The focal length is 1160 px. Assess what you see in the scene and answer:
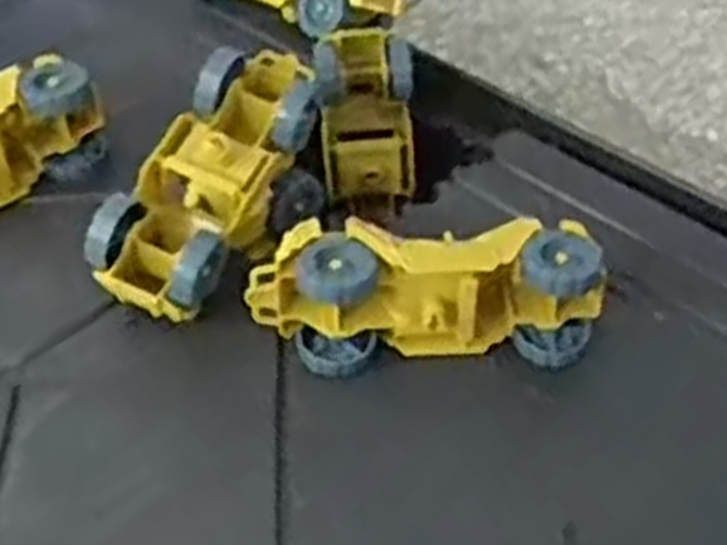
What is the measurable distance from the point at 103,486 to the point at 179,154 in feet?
0.589

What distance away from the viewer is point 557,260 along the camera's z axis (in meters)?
0.570

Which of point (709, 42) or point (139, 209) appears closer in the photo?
point (139, 209)

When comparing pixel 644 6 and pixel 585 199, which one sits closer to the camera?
pixel 585 199

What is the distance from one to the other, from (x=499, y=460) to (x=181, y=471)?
0.152 metres

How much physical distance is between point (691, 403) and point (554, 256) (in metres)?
0.107

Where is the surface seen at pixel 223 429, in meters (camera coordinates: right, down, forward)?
(-0.067, 0.075, 0.561)

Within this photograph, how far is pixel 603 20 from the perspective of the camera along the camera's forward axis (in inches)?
40.41

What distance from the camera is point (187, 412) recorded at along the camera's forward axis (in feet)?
1.868

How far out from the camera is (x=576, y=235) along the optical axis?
1.929ft

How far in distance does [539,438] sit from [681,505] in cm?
7.6

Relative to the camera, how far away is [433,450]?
0.561 m

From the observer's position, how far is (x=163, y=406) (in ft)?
1.879

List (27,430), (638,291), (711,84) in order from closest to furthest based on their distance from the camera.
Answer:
(27,430)
(638,291)
(711,84)

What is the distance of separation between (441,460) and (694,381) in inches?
5.70

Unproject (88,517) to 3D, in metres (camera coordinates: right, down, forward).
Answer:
(-0.123, 0.110, 0.530)

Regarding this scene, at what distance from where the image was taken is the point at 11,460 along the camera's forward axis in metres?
0.550

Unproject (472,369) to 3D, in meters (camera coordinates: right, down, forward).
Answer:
(0.057, 0.050, 0.601)

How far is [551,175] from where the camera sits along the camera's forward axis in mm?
700

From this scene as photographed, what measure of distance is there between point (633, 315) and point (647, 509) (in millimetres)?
116

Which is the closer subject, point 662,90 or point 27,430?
point 27,430

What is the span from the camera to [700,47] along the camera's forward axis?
3.218ft

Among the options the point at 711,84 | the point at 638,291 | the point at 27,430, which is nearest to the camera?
the point at 27,430
